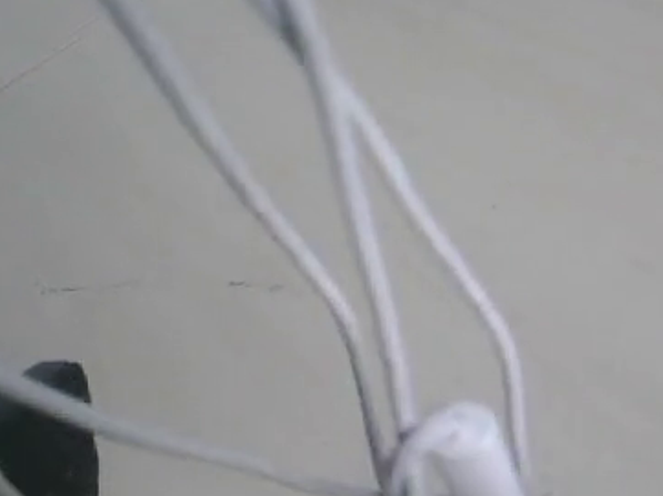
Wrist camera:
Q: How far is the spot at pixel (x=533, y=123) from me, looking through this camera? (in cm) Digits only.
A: 53
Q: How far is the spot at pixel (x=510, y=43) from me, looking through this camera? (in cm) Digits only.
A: 59
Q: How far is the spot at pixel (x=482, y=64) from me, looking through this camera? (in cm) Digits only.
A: 58
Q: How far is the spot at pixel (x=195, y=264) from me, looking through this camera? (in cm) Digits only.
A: 55
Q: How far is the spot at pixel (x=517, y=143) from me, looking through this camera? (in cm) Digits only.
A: 52
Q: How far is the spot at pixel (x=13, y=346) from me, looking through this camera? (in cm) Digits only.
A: 56
